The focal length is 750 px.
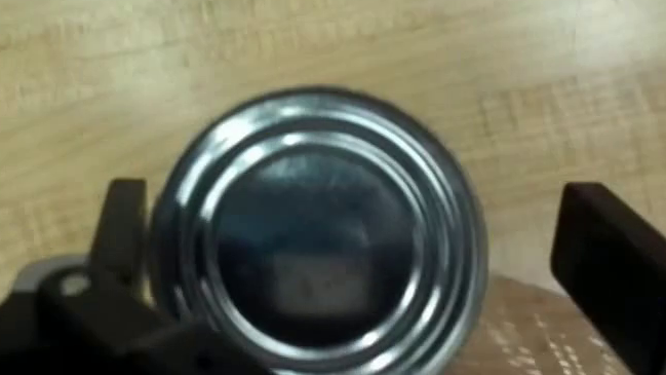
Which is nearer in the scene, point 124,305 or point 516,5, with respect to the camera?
point 124,305

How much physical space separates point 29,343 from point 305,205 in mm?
62

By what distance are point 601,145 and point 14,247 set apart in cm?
18.0

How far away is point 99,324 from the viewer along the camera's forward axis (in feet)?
0.332

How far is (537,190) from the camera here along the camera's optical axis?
9.45 inches

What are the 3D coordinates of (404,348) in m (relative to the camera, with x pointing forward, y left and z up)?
(0.154, -0.013, -0.031)

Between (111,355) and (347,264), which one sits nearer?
(111,355)

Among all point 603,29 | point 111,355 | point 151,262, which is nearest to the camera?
point 111,355

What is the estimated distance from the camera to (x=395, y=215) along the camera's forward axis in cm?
15.3

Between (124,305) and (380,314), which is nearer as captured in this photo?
(124,305)

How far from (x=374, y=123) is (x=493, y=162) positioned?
95 millimetres

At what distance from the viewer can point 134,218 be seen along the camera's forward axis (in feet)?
0.436

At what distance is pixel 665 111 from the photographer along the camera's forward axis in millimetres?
244

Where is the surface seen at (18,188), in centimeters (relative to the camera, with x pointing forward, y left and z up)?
(21.8, 9.5, -0.1)

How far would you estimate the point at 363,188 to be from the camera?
0.152 metres

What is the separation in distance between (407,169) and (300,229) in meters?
0.024

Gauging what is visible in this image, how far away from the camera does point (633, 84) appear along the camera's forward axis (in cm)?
24.3

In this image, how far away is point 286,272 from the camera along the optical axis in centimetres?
15.1

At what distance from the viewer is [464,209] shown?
0.156m

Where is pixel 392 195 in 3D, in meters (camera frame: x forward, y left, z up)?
(0.153, -0.011, -0.001)

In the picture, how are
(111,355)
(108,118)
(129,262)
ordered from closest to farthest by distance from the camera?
(111,355) < (129,262) < (108,118)

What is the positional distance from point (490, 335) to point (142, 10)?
0.470 feet

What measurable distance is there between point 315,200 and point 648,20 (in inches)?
5.68
